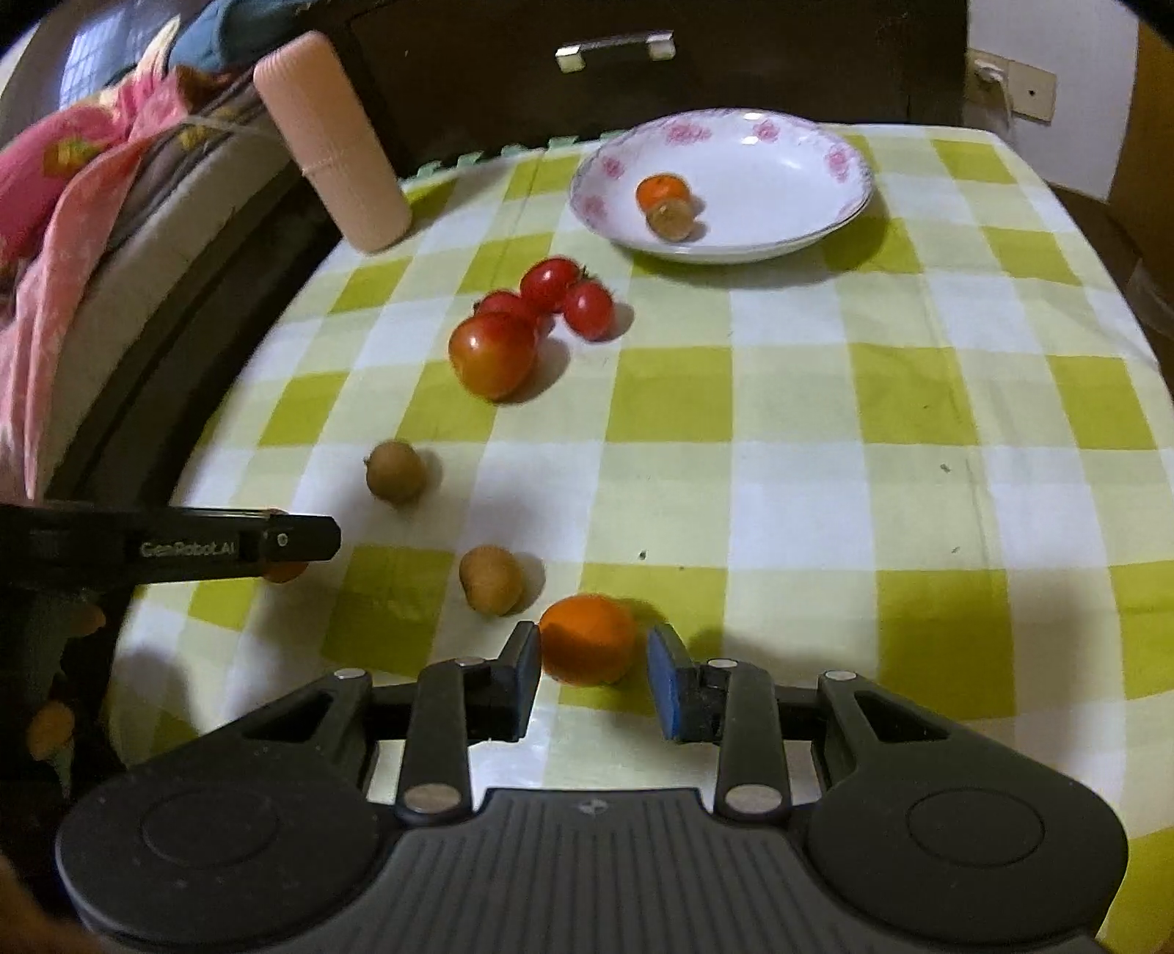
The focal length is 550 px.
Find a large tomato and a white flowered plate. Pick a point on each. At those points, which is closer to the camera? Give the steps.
Large tomato: at (491, 354), depth ≈ 23.2 cm
White flowered plate: at (793, 183), depth ≈ 27.7 cm
Compare the depths: 23.2 < 27.7
Closer: large tomato
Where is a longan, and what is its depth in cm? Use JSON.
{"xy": [672, 219], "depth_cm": 25.9}
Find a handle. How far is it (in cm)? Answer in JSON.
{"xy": [614, 48], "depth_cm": 29.0}
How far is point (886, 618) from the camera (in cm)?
16.8
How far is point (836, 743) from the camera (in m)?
0.073
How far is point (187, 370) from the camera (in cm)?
30.2
